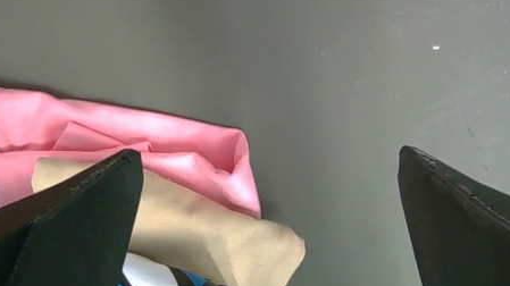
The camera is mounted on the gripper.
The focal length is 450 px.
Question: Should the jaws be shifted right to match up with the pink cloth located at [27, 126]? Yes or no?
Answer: no

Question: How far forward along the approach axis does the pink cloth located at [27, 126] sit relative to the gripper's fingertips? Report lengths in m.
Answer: 0.092

